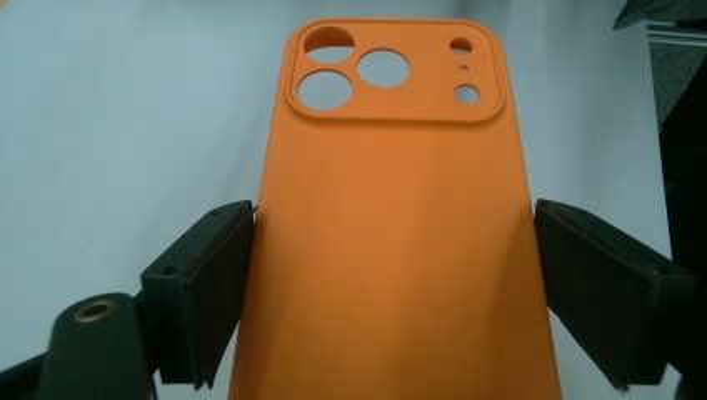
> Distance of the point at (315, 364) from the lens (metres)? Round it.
0.07 metres.
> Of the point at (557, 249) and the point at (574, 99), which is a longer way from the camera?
The point at (574, 99).
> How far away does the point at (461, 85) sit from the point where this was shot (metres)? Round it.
0.10 metres.
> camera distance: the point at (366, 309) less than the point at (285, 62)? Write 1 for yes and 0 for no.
1
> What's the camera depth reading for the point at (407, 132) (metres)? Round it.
0.10 metres.
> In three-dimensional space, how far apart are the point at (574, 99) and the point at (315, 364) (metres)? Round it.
0.21 metres.
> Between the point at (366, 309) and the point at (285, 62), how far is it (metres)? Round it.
0.07 metres.
